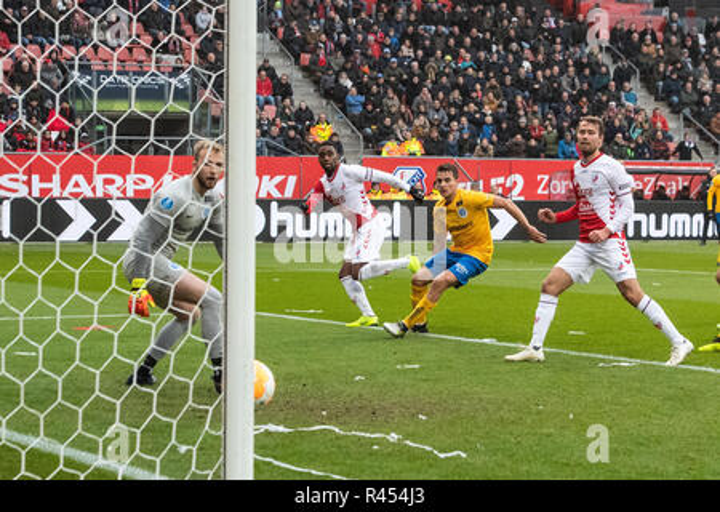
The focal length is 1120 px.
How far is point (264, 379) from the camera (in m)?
6.13
